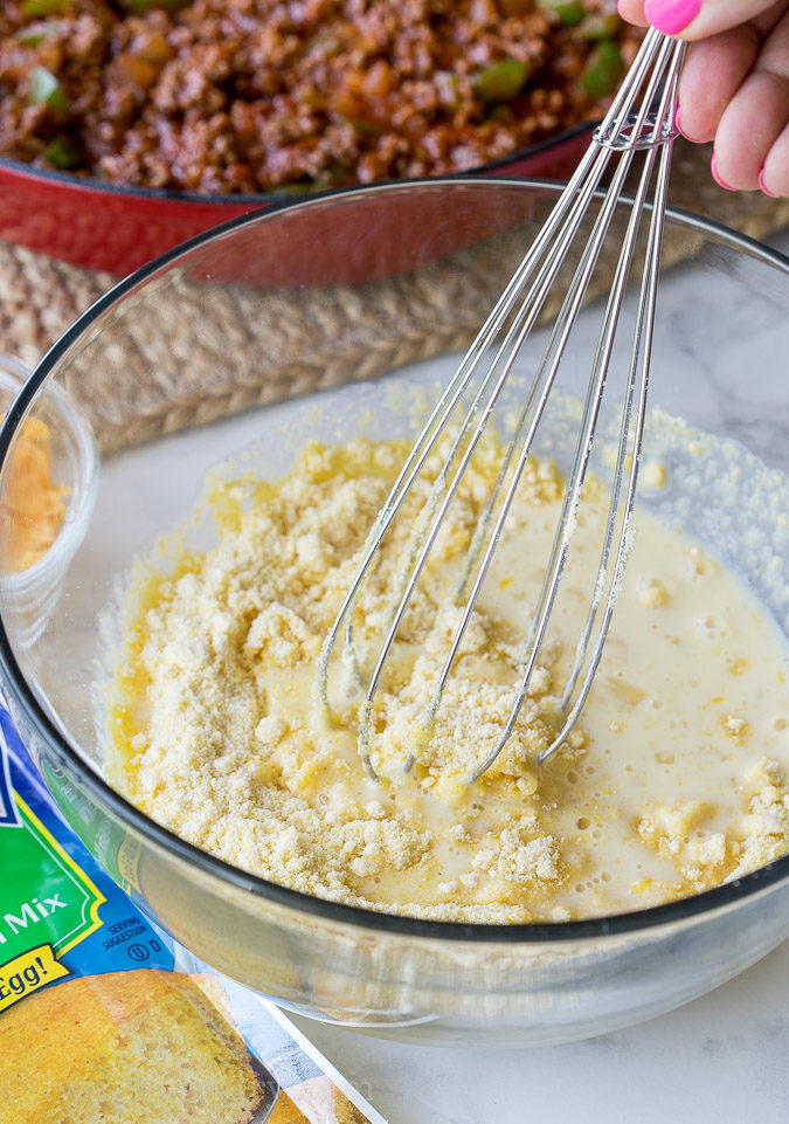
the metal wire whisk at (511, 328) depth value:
38.8 cm
